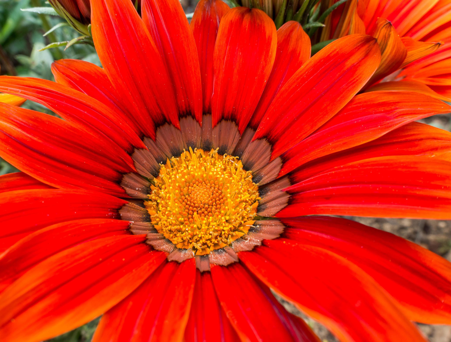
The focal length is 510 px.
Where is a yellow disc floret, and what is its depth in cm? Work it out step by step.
Position in the image: (202, 200)
Edges: (146, 208), (257, 193)
Apparent span = √((257 - 146)² + (208 - 193)²) = 112 px
Actual span ≈ 2.2 cm
Depth = focal length · actual span / apparent span = 510 · 2.2 / 112 = 10.0 cm
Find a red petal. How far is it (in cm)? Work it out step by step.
Position in the image: (319, 90)
Edges: (254, 138), (374, 38)
Apparent span = √((374 - 254)² + (138 - 38)²) = 156 px
Actual span ≈ 2.7 cm
Depth = focal length · actual span / apparent span = 510 · 2.7 / 156 = 8.8 cm
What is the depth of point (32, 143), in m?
0.08
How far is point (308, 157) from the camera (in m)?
0.09
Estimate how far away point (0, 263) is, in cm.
7.0
